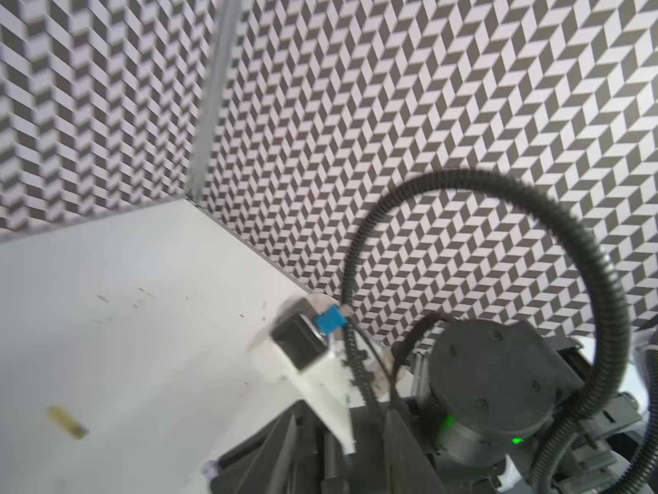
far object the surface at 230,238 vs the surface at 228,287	surface at 230,238
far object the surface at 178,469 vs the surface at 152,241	surface at 152,241
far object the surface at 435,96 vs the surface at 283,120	surface at 283,120
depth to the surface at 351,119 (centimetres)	57
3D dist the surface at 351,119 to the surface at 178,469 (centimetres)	59
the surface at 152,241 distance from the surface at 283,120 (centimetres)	36
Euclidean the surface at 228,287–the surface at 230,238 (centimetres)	16
